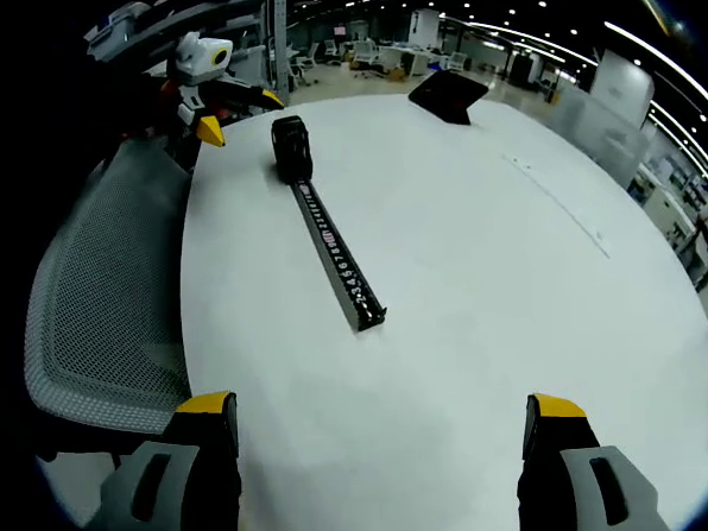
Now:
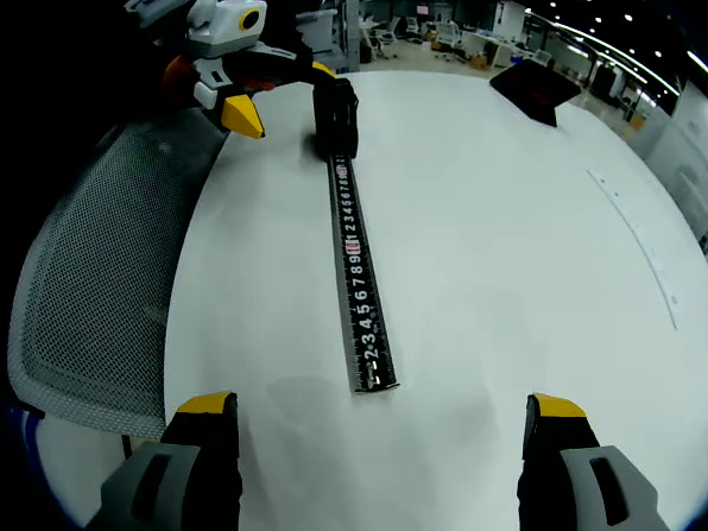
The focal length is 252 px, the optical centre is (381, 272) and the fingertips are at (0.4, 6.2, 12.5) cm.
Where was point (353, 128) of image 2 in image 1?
[309, 156]
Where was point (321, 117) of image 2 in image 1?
[280, 148]
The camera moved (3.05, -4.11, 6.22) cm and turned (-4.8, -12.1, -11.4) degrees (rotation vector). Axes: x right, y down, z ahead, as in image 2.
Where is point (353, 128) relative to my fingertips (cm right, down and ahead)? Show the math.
In image 1: (309, 156)
Lens distortion: too large to triangulate
Depth by eye ≈ 22.9 cm
Right of the camera ≈ -2.9 cm
Down from the camera ≈ -14.9 cm
From the fingertips = (right, down, depth) - fingertips = (-2.9, -14.9, 22.9) - (0.4, 6.2, 12.5) = (-3.3, -21.1, 10.4) cm
If I closed now, would that point be between the fingertips? no
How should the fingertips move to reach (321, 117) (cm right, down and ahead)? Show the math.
In image 1: (280, 148)
Lens distortion: too large to triangulate
Depth by eye ≈ 22.2 cm
Right of the camera ≈ -6.3 cm
Down from the camera ≈ -16.3 cm
From the fingertips = (right, down, depth) - fingertips = (-6.3, -16.3, 22.2) - (0.4, 6.2, 12.5) = (-6.7, -22.5, 9.7) cm
If I closed now, would that point be between the fingertips? no
